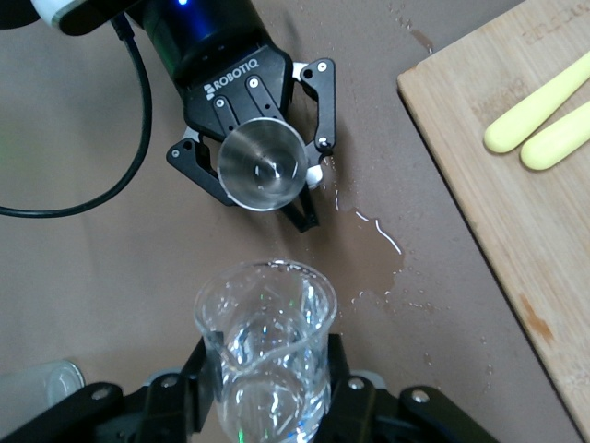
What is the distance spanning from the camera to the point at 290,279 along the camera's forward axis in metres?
0.16

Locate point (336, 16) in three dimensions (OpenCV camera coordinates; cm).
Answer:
(3.5, -18.3, 31.3)

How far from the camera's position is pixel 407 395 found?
0.353 feet

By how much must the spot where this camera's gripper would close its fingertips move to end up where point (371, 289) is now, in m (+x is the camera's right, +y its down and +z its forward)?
(0.069, -0.007, 0.118)

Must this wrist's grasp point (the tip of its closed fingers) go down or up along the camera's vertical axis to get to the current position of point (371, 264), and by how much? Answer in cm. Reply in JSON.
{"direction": "up", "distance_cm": 2.7}

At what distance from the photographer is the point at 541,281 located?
227mm

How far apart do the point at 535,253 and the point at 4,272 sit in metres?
0.56

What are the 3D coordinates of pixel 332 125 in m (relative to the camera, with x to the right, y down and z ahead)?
(0.019, -0.055, 0.199)

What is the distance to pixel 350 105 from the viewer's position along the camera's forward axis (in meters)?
0.30

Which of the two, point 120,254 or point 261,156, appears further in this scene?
point 120,254

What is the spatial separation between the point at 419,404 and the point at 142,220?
13.26 inches

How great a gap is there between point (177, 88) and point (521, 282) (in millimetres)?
250

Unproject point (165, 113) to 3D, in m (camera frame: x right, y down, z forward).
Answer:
(-0.138, -0.115, 0.372)

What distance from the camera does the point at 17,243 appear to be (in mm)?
438

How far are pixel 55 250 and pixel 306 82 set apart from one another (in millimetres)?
372

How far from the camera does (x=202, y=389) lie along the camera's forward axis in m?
0.13

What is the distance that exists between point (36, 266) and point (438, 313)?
0.45 metres

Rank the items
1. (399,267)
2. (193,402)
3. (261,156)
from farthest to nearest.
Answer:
(399,267) > (261,156) > (193,402)

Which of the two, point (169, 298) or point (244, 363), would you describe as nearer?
point (244, 363)

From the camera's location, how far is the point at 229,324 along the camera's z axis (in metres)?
0.14

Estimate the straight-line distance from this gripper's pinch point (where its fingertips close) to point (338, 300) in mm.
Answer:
133

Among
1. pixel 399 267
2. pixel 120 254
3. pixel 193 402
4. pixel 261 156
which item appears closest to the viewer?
pixel 193 402

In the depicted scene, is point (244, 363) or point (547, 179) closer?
point (244, 363)

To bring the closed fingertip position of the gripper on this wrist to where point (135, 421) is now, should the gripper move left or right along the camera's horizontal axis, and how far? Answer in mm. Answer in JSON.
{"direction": "left", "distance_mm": 37}

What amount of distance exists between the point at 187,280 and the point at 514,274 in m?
0.27

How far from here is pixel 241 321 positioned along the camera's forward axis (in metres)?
0.14

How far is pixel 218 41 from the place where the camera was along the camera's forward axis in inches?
7.57
